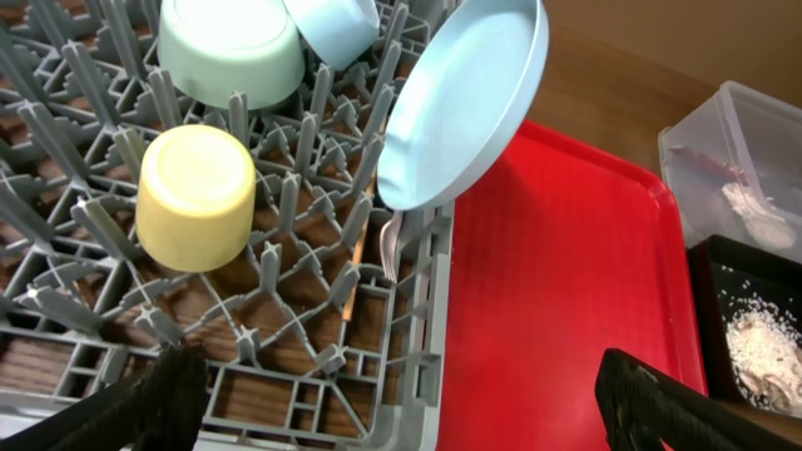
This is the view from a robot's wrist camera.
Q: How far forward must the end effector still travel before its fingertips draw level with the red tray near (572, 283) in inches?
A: The red tray is 11.0 inches ahead.
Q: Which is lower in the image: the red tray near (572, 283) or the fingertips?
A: The fingertips are lower in the image.
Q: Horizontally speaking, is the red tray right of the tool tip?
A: Yes.
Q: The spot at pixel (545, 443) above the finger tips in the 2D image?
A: No.
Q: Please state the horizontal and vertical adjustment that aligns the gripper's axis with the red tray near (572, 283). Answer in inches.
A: It's 6.9 inches to the right and 6.5 inches down.
